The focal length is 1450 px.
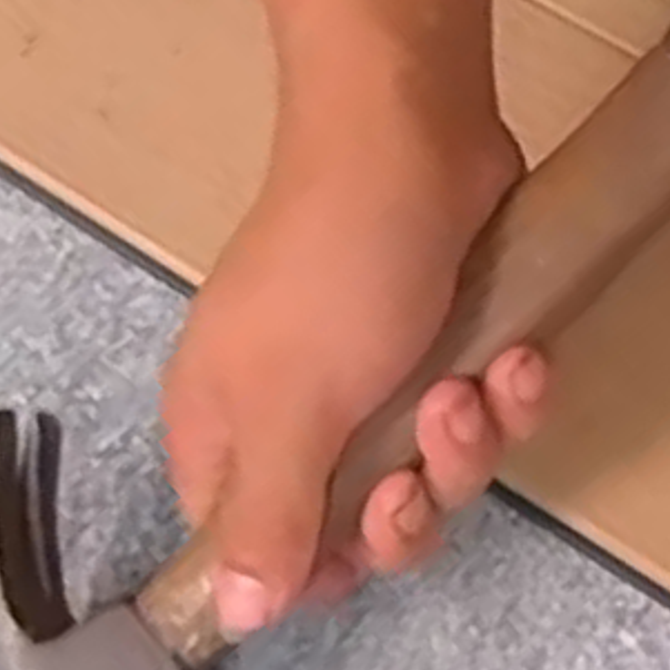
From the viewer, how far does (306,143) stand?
34.0 centimetres

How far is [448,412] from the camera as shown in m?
0.343

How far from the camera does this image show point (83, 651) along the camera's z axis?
0.379 m

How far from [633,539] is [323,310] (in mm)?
128

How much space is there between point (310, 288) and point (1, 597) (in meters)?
0.124

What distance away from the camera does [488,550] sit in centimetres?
42.5

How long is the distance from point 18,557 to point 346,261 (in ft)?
0.418

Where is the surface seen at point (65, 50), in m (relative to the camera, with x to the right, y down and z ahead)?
(-0.087, -0.092, 0.495)

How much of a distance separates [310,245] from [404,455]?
0.059 metres

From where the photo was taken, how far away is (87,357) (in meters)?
0.464

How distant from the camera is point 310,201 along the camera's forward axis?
1.109ft

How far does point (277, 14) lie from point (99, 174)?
0.139 metres

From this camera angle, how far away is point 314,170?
13.35 inches

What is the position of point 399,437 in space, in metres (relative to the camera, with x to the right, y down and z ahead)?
(0.016, 0.025, 0.359)

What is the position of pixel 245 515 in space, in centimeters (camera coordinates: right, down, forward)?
(-2.1, 4.3, 34.7)

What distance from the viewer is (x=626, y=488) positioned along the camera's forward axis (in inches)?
16.05

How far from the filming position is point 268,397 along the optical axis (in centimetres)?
33.6

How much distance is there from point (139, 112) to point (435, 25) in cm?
15.8
